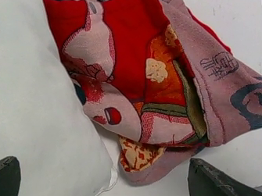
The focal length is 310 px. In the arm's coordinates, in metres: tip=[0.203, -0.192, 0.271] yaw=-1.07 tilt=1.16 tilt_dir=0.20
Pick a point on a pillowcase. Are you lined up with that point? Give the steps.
Pillowcase: at (151, 80)
Spot straight below the gripper: (23, 173)
Offset right in the picture ≈ 0.164 m
Offset up in the picture ≈ 0.121 m
Picture right, in the arm's axes = (cos(yaw), sin(yaw)) = (cos(-1.07), sin(-1.07)) = (0.480, -0.877)
Picture up, in the arm's axes = (-sin(yaw), cos(yaw)) = (0.877, 0.480)
Move = offset right × picture right + offset up × picture up = 0.164 × (0.480, -0.877) + 0.121 × (0.877, 0.480) = (0.185, -0.086) m
Target = tip + move = (0.203, -0.192) + (0.185, -0.086) = (0.388, -0.278) m
Length of the move = √(0.185² + (-0.086)²) = 0.204 m
Lined up (within 0.02 m)? 0.204 ≥ 0.02, so no
